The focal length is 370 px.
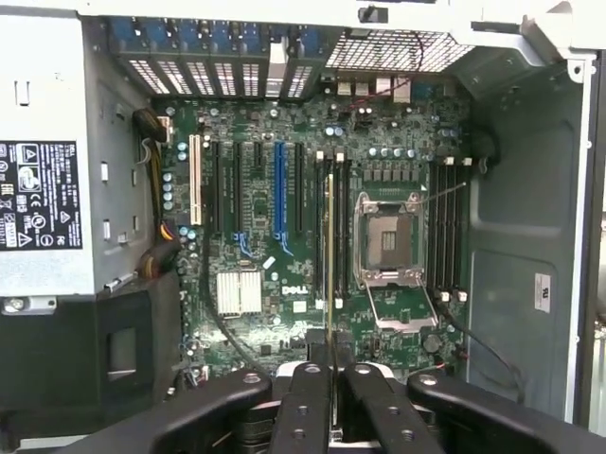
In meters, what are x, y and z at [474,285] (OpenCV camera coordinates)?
(0.186, 0.058, 0.400)

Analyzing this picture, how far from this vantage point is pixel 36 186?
21.6 cm

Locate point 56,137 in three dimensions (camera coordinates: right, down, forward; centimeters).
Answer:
(-14.4, -5.5, 21.6)

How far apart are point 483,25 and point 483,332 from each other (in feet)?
0.94

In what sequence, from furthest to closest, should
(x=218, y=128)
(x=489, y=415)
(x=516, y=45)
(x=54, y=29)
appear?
1. (x=218, y=128)
2. (x=516, y=45)
3. (x=54, y=29)
4. (x=489, y=415)

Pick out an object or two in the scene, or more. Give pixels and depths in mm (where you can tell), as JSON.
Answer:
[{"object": "ram", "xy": [329, 265]}, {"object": "processor socket", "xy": [388, 237], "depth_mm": 394}]

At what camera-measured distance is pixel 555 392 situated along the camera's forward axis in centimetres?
28.9

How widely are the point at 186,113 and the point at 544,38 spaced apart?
299 mm

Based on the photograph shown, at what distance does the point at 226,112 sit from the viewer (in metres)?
0.37

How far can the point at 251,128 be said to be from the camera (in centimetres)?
37.0

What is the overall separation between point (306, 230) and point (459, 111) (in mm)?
208

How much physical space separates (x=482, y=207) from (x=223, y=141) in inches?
10.83

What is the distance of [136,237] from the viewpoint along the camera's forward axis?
0.31 meters

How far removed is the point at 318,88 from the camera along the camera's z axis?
0.37 m

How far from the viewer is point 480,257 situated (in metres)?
0.39

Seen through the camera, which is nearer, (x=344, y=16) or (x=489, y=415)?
(x=489, y=415)

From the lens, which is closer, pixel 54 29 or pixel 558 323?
pixel 54 29

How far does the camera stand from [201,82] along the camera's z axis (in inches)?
12.51
